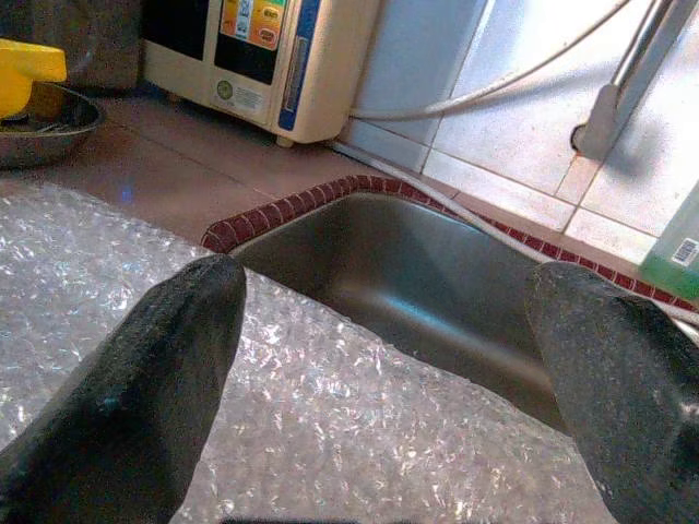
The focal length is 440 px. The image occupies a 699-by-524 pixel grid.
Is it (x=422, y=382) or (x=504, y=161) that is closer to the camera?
(x=422, y=382)

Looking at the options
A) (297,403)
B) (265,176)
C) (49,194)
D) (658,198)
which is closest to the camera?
(297,403)

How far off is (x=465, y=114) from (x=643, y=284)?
0.894 ft

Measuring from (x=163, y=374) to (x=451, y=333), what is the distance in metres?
0.490

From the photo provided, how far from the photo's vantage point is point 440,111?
546 millimetres

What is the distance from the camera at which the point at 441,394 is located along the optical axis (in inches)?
5.92

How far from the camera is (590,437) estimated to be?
7.7 cm

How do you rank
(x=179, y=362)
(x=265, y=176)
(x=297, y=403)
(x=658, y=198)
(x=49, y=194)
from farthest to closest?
1. (x=658, y=198)
2. (x=265, y=176)
3. (x=49, y=194)
4. (x=297, y=403)
5. (x=179, y=362)

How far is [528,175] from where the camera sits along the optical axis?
0.527 metres

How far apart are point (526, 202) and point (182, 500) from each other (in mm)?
536

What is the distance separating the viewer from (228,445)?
122 mm

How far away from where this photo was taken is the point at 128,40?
460 mm

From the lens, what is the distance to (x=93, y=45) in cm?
43.4

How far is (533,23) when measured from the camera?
18.68 inches

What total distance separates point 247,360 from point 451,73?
0.485 metres

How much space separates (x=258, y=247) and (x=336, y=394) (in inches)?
8.35

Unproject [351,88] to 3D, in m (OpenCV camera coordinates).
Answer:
(0.005, -0.194, 0.516)

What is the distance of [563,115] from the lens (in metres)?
0.491

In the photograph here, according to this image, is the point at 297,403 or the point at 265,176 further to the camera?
the point at 265,176

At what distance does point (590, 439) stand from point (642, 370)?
0.066 feet

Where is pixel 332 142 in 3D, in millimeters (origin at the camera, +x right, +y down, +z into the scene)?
(-18, -141, 554)

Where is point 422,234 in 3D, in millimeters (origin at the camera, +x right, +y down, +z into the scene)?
(87, -24, 509)

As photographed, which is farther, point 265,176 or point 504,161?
point 504,161
